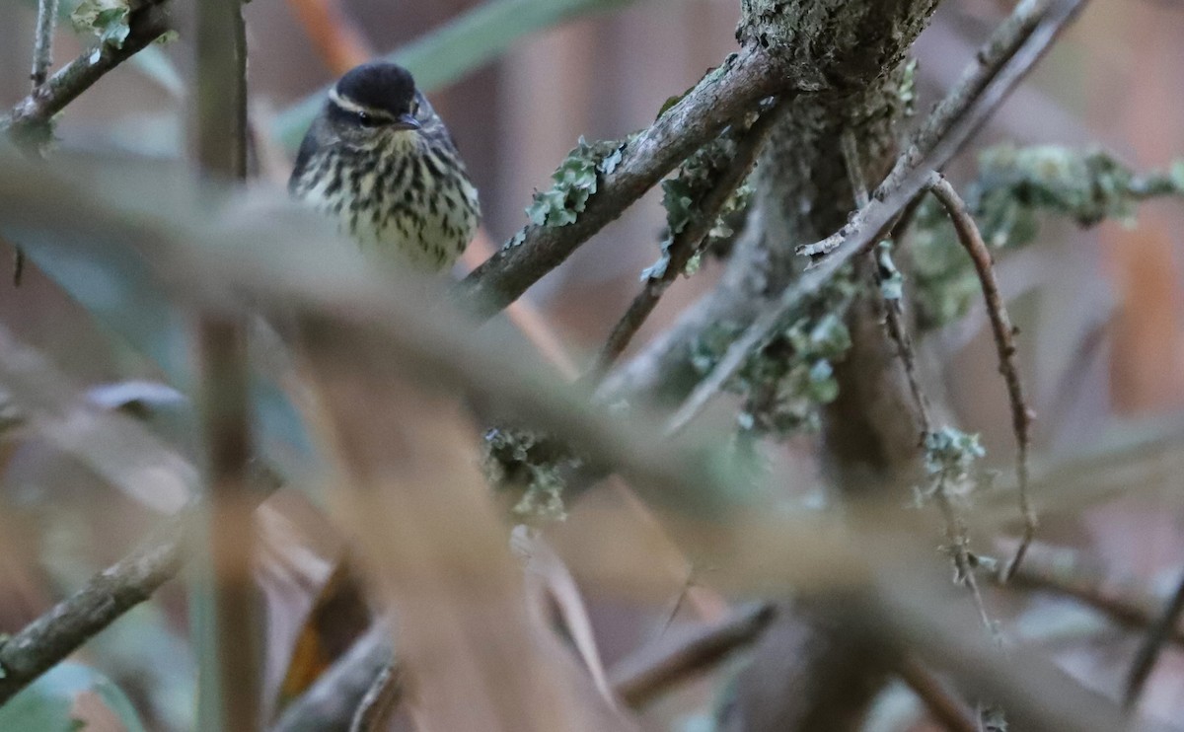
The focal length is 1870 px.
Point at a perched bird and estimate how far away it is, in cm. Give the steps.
Pixel: (387, 170)
Opposite edges: (333, 87), (451, 261)
Size in pixels = √((451 - 333)² + (261 - 87)²) = 210 px
Real size ≈ 6.4 cm
Distance = focal length · real size / size in pixels = 1870 · 6.4 / 210 = 57.0 cm
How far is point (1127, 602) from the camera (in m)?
0.575
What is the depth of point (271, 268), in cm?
23.5
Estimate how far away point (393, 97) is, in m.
0.566
